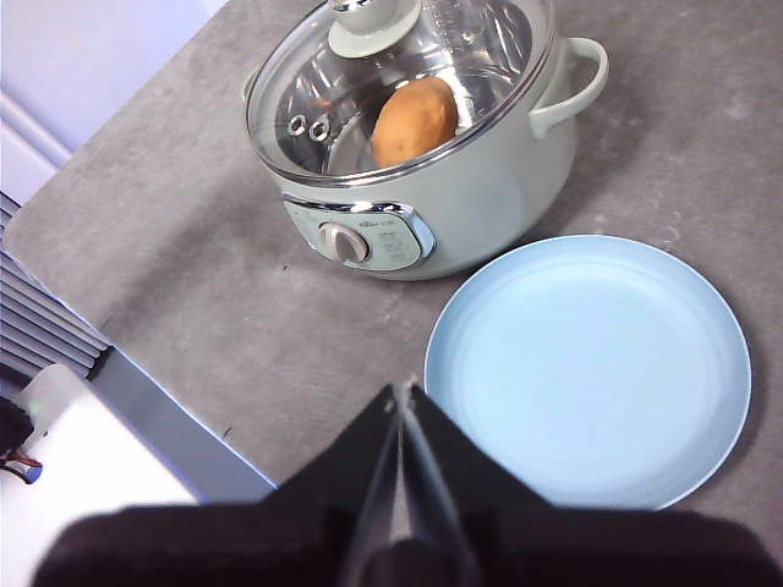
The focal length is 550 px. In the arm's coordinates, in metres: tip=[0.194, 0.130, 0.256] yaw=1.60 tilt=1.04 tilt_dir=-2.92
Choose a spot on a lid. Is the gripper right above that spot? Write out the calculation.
Lid: at (316, 100)
Spot straight below the gripper: (523, 577)
Error right in the picture ~ -0.116 m
Error up in the picture ~ 0.349 m
Picture right, in the arm's axes = (cos(yaw), sin(yaw)) = (cos(1.60), sin(1.60)) = (-0.029, 1.000)
Picture up, in the arm's axes = (-sin(yaw), cos(yaw)) = (-1.000, -0.029)
Move = error right * picture right + error up * picture up = -0.116 * (-0.029, 1.000) + 0.349 * (-1.000, -0.029) = (-0.346, -0.126) m
Target = tip + move = (0.194, 0.130) + (-0.346, -0.126) = (-0.152, 0.004) m
Distance to move = sqrt((-0.346)**2 + (-0.126)**2) = 0.368 m
Lined up (within 0.02 m)? 0.368 >= 0.02, so no
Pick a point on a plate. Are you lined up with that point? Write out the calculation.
Plate: at (589, 360)
Spot straight below the gripper: (523, 577)
Error right in the picture ~ 0.063 m
Error up in the picture ~ 0.128 m
Picture right, in the arm's axes = (cos(yaw), sin(yaw)) = (cos(1.60), sin(1.60)) = (-0.029, 1.000)
Picture up, in the arm's axes = (-sin(yaw), cos(yaw)) = (-1.000, -0.029)
Move = error right * picture right + error up * picture up = 0.063 * (-0.029, 1.000) + 0.128 * (-1.000, -0.029) = (-0.130, 0.059) m
Target = tip + move = (0.194, 0.130) + (-0.130, 0.059) = (0.064, 0.189) m
Distance to move = sqrt((-0.130)**2 + 0.059**2) = 0.143 m
Lined up (within 0.02 m)? 0.143 >= 0.02, so no
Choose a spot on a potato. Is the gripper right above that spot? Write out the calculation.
Potato: at (417, 121)
Spot straight below the gripper: (523, 577)
Error right in the picture ~ -0.028 m
Error up in the picture ~ 0.293 m
Picture right, in the arm's axes = (cos(yaw), sin(yaw)) = (cos(1.60), sin(1.60)) = (-0.029, 1.000)
Picture up, in the arm's axes = (-sin(yaw), cos(yaw)) = (-1.000, -0.029)
Move = error right * picture right + error up * picture up = -0.028 * (-0.029, 1.000) + 0.293 * (-1.000, -0.029) = (-0.292, -0.036) m
Target = tip + move = (0.194, 0.130) + (-0.292, -0.036) = (-0.098, 0.094) m
Distance to move = sqrt((-0.292)**2 + (-0.036)**2) = 0.294 m
Lined up (within 0.02 m)? 0.294 >= 0.02, so no
